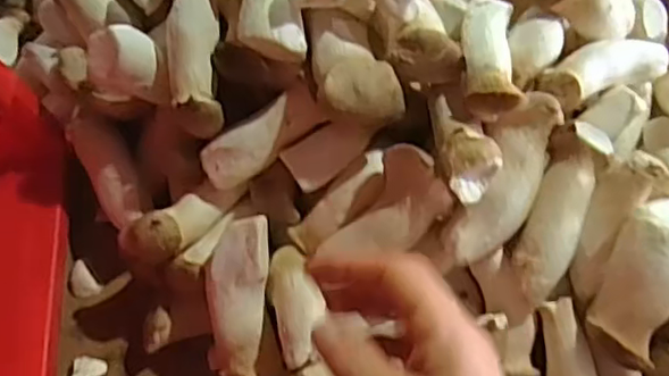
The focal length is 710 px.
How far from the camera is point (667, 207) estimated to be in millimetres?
436

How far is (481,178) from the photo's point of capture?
426 millimetres

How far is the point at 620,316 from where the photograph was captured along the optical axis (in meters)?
0.423

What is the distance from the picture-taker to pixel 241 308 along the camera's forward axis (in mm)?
458

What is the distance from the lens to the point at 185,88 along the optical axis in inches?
17.99

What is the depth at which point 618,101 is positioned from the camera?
47.8 centimetres

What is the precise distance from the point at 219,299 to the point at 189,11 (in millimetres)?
186

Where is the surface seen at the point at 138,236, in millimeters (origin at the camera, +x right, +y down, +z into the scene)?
(-126, 31, 467)

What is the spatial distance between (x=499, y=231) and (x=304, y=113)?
146 mm

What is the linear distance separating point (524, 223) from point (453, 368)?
198 mm

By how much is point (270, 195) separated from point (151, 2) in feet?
0.537

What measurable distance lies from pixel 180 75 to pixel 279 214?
4.38 inches

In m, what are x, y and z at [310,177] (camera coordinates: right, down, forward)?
(-0.015, -0.007, 0.467)

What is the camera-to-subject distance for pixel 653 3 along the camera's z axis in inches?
23.19

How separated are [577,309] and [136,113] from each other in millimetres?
335

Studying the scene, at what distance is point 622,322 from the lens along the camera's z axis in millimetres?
423

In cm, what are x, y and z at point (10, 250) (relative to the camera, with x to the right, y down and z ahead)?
(-22.4, 4.3, 50.8)

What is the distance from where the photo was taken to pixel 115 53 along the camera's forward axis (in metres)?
0.467
